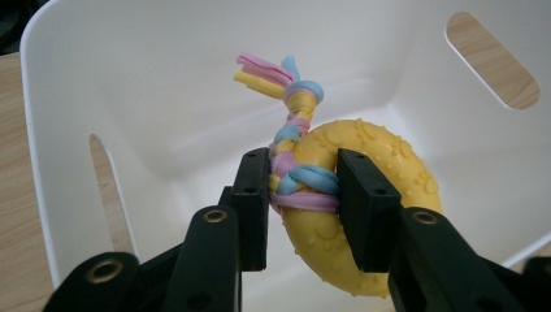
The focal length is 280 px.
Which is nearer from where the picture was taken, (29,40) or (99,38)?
(29,40)

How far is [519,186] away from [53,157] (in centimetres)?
26.4

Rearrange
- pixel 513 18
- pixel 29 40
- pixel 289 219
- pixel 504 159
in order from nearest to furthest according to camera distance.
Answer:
1. pixel 289 219
2. pixel 29 40
3. pixel 513 18
4. pixel 504 159

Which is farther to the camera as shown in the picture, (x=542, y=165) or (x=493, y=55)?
(x=493, y=55)

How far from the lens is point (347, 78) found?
283mm

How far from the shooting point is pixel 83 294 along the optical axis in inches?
1.99

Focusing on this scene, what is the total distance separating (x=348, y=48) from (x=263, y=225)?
0.733 feet

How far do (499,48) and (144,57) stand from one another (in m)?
0.391

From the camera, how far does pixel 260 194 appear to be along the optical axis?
0.076 meters

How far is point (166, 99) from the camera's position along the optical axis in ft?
0.677

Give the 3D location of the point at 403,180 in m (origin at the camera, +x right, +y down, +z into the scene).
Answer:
(0.045, 0.008, 0.100)

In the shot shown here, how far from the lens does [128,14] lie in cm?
14.8

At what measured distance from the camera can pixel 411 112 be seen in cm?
27.2

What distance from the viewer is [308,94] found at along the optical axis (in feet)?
0.436

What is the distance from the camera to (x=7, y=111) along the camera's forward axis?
26.3 centimetres

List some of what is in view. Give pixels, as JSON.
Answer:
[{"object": "yellow ring toy", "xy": [317, 243]}]

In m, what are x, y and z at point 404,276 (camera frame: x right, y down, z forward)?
(0.032, 0.029, 0.068)

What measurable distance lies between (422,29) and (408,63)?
32 millimetres
